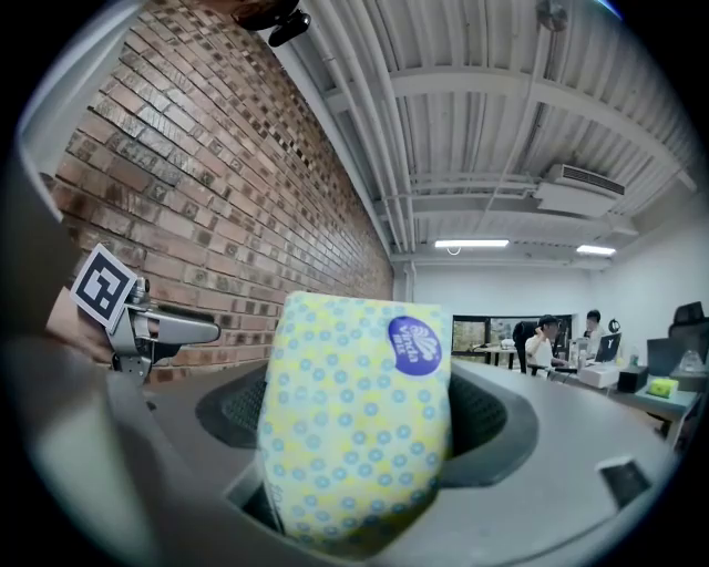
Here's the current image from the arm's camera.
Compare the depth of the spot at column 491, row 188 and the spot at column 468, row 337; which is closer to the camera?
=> The spot at column 491, row 188
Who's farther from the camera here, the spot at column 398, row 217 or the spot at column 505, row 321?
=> The spot at column 505, row 321
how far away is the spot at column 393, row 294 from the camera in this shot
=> 3.87 meters
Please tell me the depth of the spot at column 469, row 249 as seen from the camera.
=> 2.85 meters
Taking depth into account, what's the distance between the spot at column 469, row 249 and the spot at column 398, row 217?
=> 1.78 meters
